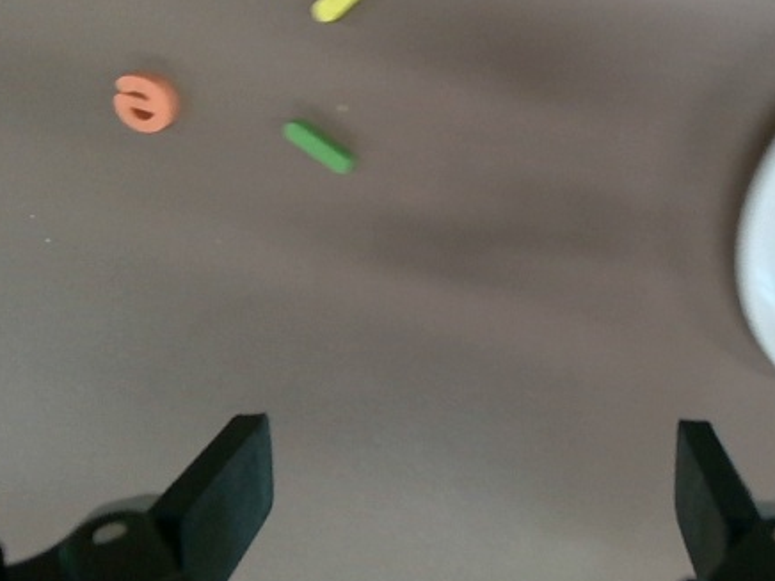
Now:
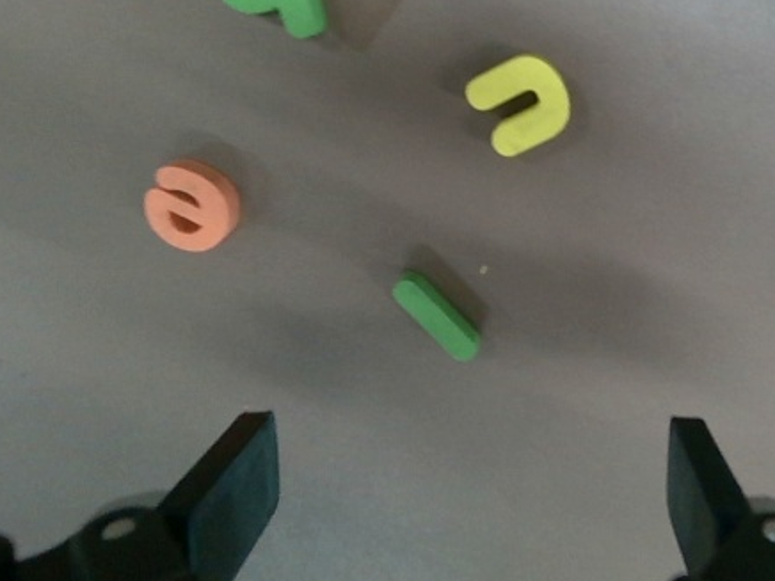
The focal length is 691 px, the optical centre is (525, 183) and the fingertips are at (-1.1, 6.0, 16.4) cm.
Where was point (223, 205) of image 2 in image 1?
[163, 96]
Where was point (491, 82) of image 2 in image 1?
out of view
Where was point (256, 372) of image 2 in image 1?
[219, 212]
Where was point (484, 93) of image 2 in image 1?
out of view
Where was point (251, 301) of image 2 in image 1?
[200, 161]
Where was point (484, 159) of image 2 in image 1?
[318, 28]
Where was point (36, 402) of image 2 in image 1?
[87, 266]
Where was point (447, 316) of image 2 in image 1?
[326, 144]
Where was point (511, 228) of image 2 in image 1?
[350, 73]
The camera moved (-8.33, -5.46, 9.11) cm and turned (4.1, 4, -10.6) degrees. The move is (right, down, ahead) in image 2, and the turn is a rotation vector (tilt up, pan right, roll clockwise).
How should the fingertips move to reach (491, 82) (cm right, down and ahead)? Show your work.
In image 1: out of view, so can't triangulate
Estimated depth: about 18.2 cm
Right of the camera = (x - centre x) * depth / focal length = (491 - 525) * 18.2 / 691 = -0.9 cm
Down from the camera = (y - centre y) * depth / focal length = (82 - 183) * 18.2 / 691 = -2.7 cm
From the fingertips = (right, down, depth) - fingertips = (-0.9, -2.7, 18.2) - (-1.1, 6.0, 16.4) = (0.2, -8.7, 1.8) cm
Between the fingers? no
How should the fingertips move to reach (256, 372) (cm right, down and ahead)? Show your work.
In image 1: (219, 212)
Lens distortion: small
With the camera's turn undone = (219, 212) rotated by (-4.1, -4, 10.6) degrees = (154, 200)
Shift in y = 200 - 372 = -172 px
Pixels from centre = 200 - 183 = 17 px
Depth = (focal length * move down - pixels from centre * move ahead) / shift = (691 * (-5.46) - 17 * 9.11) / (-172) = (-3772.86 - 154.87) / (-172) = -3927.73 / (-172) = 22.8 cm
Right of the camera = (x - centre x) * depth / focal length = (256 - 525) * 22.8 / 691 = -8.9 cm
Down from the camera = (y - centre y) * depth / focal length = (372 - 183) * 22.8 / 691 = 6.2 cm
From the fingertips = (right, down, depth) - fingertips = (-8.9, 6.2, 22.8) - (-1.1, 6.0, 16.4) = (-7.8, 0.2, 6.4) cm
Between the fingers? no
